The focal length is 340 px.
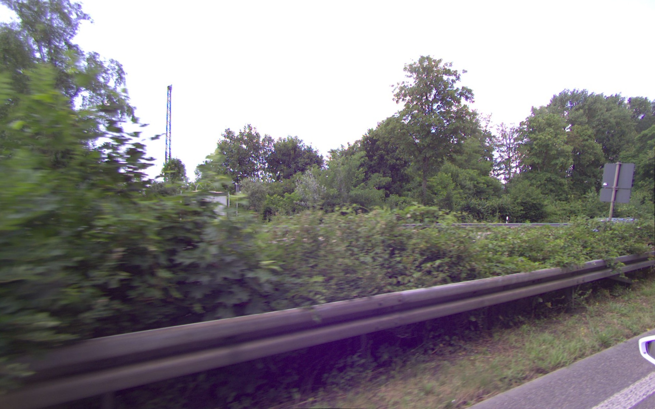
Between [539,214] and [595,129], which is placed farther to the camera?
[595,129]

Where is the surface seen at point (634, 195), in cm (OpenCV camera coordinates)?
(4134, -145, 4569)

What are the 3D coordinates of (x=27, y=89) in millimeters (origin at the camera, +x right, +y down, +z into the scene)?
(-2013, -749, 2232)

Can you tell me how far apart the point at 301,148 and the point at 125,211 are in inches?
1644

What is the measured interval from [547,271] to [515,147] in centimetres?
7610

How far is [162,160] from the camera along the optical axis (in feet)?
150

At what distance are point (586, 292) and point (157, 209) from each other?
261 inches

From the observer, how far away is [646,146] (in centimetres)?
5636

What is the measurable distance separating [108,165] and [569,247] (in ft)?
20.6

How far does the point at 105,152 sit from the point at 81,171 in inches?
10.3

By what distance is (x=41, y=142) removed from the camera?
235cm

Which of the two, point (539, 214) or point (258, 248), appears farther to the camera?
point (539, 214)

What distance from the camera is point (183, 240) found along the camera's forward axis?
2.49 m

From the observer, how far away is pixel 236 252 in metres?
2.54

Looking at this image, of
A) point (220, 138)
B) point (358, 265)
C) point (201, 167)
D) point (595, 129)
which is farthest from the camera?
point (595, 129)

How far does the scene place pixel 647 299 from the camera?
17.9 ft

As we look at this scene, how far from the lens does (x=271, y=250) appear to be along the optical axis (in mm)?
2899

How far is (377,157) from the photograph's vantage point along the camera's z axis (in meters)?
40.3

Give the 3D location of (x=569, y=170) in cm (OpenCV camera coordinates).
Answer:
(5351, -771, 7492)

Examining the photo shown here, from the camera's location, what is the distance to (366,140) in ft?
131

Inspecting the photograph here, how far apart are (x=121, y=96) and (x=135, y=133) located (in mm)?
263

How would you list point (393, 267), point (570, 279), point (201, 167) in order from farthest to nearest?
point (570, 279), point (393, 267), point (201, 167)

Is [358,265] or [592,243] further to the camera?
[592,243]
